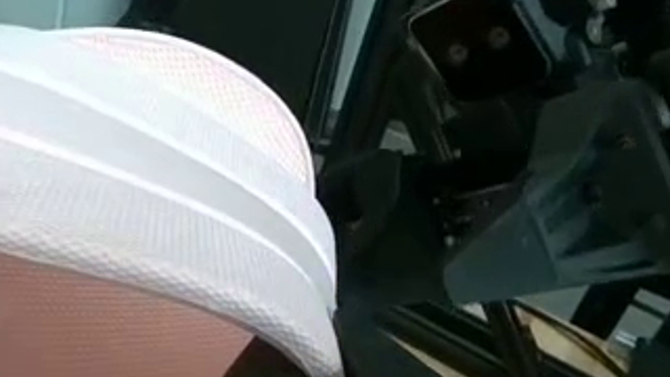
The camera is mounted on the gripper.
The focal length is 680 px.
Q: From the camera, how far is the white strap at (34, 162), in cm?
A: 8.2 cm
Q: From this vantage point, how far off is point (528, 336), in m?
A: 0.608 m
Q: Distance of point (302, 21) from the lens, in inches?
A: 114.2 in
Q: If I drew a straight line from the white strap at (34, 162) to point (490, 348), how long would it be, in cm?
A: 61.1 cm
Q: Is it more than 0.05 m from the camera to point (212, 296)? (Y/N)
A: Y
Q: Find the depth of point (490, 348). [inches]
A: 25.4 in
